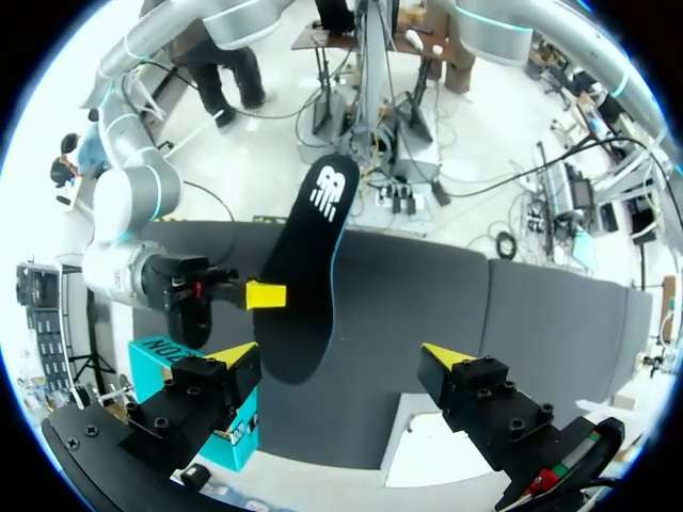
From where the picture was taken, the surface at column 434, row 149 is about 102.1 cm away.
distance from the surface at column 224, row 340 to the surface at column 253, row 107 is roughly 187.4 cm
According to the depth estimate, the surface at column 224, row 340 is 54.4 cm from the camera.
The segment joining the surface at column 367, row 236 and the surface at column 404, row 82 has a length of 182.8 cm.
